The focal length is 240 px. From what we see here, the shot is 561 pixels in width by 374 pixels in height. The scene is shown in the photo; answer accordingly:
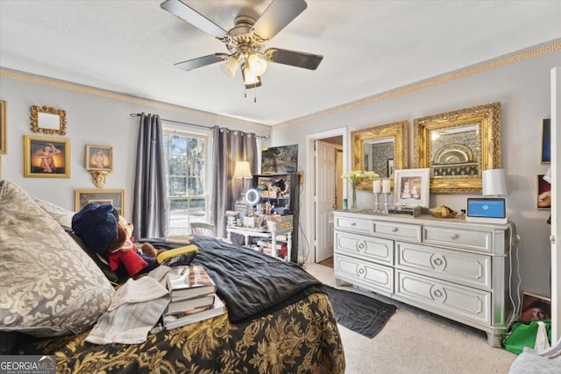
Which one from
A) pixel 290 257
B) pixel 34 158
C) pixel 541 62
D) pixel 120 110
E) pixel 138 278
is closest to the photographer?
pixel 138 278

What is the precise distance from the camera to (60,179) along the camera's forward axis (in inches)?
106

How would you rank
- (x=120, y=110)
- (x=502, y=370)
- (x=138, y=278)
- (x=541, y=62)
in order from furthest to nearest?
1. (x=120, y=110)
2. (x=541, y=62)
3. (x=502, y=370)
4. (x=138, y=278)

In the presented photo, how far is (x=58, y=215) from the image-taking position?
1.58m

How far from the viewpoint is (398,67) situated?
2430 millimetres

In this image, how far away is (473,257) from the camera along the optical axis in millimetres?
2020

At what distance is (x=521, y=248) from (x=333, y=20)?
2.49m

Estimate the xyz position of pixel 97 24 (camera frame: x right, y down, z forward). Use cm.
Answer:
(-133, -119, 175)

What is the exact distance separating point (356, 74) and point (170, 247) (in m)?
2.51

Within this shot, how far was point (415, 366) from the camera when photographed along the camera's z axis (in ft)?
5.76

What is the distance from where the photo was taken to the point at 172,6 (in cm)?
126

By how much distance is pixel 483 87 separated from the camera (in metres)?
2.33

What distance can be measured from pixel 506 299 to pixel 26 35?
450 centimetres

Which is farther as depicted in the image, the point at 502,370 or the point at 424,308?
the point at 424,308

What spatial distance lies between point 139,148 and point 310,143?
8.32 feet

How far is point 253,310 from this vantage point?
110 cm

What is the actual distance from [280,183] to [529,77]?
3.09m

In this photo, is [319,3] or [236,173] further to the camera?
[236,173]

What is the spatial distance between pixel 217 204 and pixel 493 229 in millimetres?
3336

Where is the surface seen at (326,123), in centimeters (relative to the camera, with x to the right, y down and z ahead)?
(72, -101, 378)

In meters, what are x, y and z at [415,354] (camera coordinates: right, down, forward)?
(1.06, 1.31, 1.88)

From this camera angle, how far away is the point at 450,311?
2143mm

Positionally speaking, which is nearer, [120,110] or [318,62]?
[318,62]
